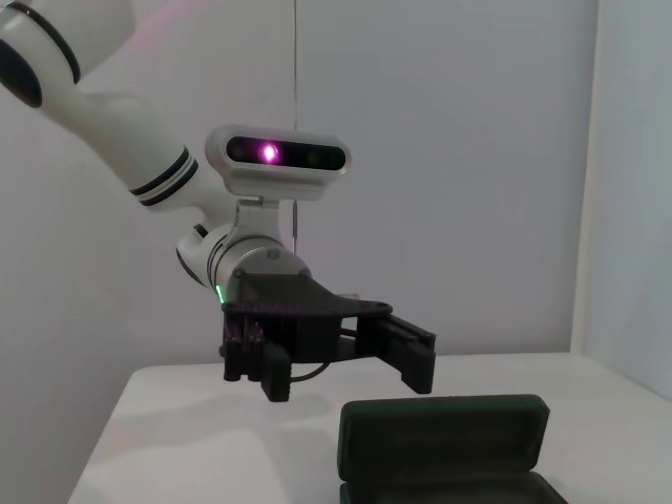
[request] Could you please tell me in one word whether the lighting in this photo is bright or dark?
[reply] Bright
[request] Is the surface at x=532, y=187 at a shallower depth than the case at x=446, y=442? Write 1 for yes and 0 for no.
[reply] 0
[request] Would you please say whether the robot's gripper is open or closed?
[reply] The gripper is open, with its jaws apart.
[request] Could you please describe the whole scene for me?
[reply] A white robot arm with a black gripper and a mounted camera reaches in from the upper left over a white table. An open, dark green case sits on the table near the bottom of the view. Plain, pale walls surround the work area.
